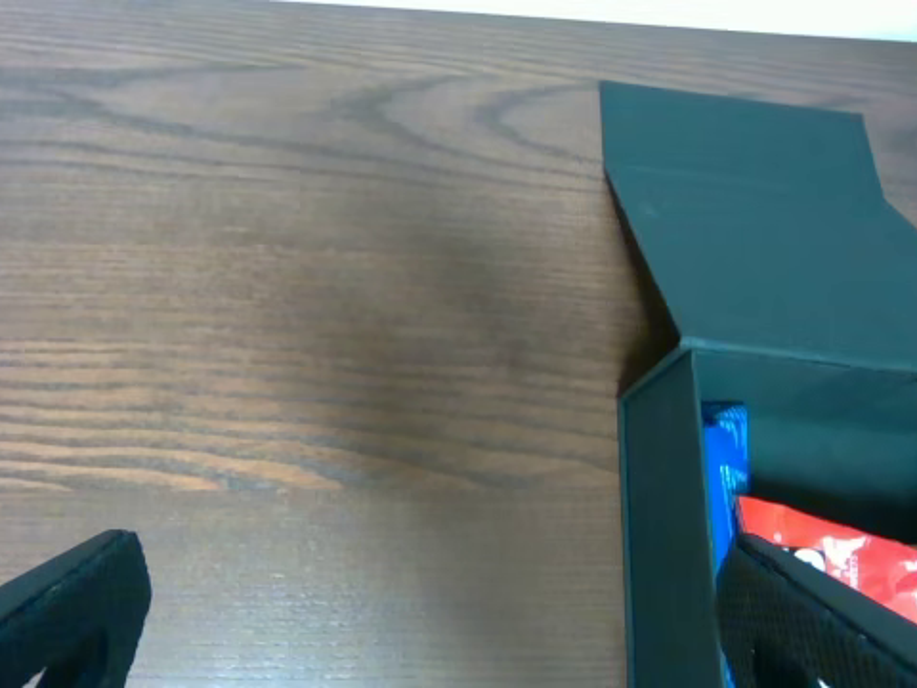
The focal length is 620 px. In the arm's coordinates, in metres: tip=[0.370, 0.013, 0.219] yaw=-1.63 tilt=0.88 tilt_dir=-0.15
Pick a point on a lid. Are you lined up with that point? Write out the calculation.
Lid: at (797, 270)
Where the gripper would land if it went straight down: (377, 603)
Offset right in the image ≈ 0.216 m
Offset up in the image ≈ 0.164 m
Image right, in the arm's axes = (cos(yaw), sin(yaw)) = (cos(-1.63), sin(-1.63)) = (-0.059, -0.998)
Image up, in the arm's axes = (-sin(yaw), cos(yaw)) = (0.998, -0.059)
Move = offset right × image right + offset up × image up = 0.216 × (-0.059, -0.998) + 0.164 × (0.998, -0.059) = (0.151, -0.225) m
New position = tip + move = (0.370, 0.013) + (0.151, -0.225) = (0.521, -0.212) m
Distance to move = √(0.151² + (-0.225)²) = 0.271 m
Lined up (within 0.02 m)? 0.271 ≥ 0.02, so no
